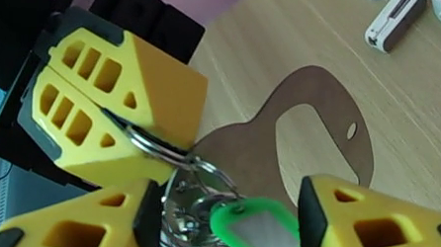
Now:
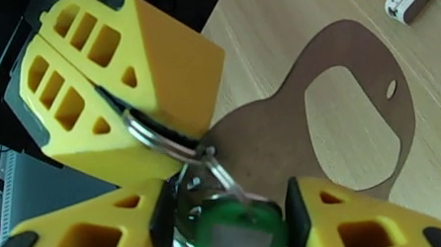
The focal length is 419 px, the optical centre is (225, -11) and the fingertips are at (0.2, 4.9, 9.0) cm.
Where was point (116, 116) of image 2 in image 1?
[119, 131]
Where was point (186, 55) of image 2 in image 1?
[176, 83]
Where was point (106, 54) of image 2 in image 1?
[109, 82]
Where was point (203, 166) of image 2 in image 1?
[191, 171]
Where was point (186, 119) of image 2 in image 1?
[177, 133]
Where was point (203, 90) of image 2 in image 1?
[190, 110]
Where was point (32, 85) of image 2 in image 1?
[43, 109]
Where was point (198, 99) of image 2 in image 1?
[187, 117]
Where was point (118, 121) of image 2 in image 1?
[121, 135]
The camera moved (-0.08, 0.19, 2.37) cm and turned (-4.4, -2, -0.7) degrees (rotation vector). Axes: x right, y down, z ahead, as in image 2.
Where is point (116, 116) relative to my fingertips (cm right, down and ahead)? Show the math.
In image 1: (119, 131)
Lens distortion: too large to triangulate
Depth ≈ 9.1 cm
Right of the camera ≈ -2.5 cm
Down from the camera ≈ 2.9 cm
From the fingertips = (right, down, depth) - fingertips = (-2.5, 2.9, 9.1) - (0.2, 4.9, 9.0) = (-2.7, -2.0, 0.1) cm
Is that point where the fingertips would close? maybe
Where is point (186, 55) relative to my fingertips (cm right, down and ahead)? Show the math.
In image 1: (176, 83)
Lens distortion: small
Without the rotation = (176, 83) rotated by (4.4, 2, 0.7) degrees = (190, 49)
Shift in y = 49 - 55 = -6 px, too small to triangulate
Depth ≈ 10.5 cm
Right of the camera = (x - centre x) * depth / focal length = (186 - 225) * 10.5 / 419 = -1.0 cm
Down from the camera = (y - centre y) * depth / focal length = (55 - (-11)) * 10.5 / 419 = 1.7 cm
From the fingertips = (right, down, depth) - fingertips = (-1.0, 1.7, 10.5) - (0.2, 4.9, 9.0) = (-1.2, -3.2, 1.5) cm
Is that point where the fingertips would close? no
